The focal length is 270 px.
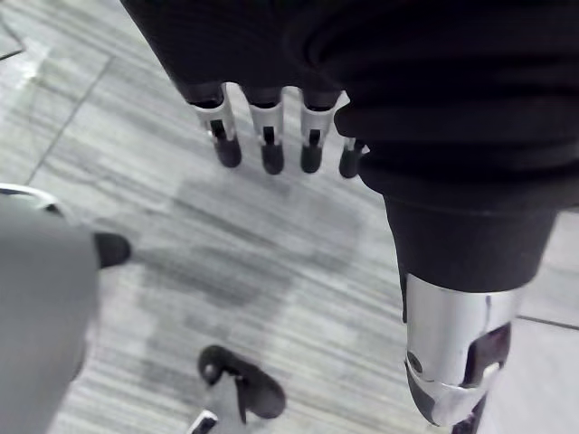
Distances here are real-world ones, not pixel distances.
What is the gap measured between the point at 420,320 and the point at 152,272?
21.24 inches

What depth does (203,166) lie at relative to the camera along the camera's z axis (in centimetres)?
58.1

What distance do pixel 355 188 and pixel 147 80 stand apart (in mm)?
509

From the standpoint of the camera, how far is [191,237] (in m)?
0.560

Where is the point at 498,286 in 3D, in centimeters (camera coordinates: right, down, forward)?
(7.1, 2.1, 9.6)

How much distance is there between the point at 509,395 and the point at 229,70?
78.5cm

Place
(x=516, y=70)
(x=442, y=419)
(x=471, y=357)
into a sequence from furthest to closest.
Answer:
(x=442, y=419) → (x=471, y=357) → (x=516, y=70)

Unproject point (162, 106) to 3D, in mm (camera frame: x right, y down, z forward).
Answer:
(-283, -253, 578)

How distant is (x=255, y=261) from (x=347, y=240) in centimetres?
21.5

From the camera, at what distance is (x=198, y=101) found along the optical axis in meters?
0.119

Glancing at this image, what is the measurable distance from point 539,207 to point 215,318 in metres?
0.565

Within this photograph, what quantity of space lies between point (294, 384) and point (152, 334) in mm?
302

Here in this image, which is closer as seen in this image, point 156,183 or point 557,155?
point 557,155

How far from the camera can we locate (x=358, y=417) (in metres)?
0.589

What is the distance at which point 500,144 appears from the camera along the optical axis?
6.8 cm

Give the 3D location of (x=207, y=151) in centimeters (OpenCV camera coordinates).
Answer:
(-19.1, -16.1, 58.6)

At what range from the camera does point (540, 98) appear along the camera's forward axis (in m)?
0.062

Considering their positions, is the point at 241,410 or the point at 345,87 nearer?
the point at 345,87

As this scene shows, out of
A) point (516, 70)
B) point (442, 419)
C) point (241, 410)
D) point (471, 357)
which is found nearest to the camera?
point (516, 70)

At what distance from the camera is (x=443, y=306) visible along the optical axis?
0.110 metres

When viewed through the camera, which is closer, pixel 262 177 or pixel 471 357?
pixel 471 357

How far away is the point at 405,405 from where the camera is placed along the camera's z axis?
612 mm

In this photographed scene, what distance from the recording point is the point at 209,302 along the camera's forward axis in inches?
21.80
